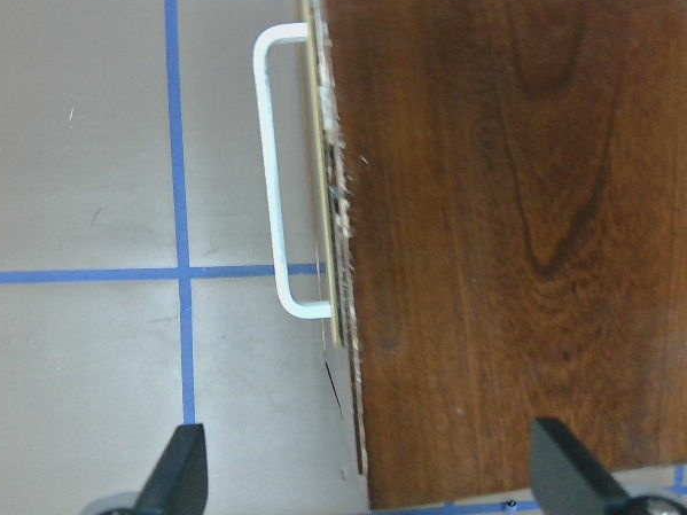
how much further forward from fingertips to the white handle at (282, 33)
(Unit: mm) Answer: 152 millimeters
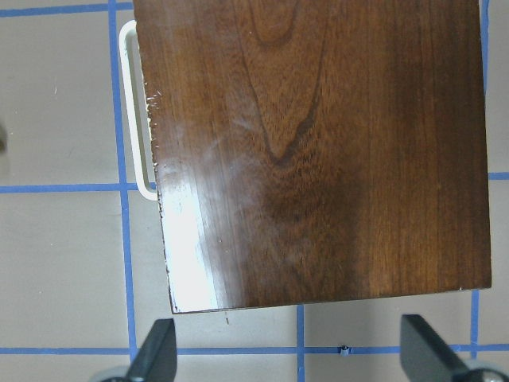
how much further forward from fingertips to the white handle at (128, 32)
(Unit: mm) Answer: 199 millimeters
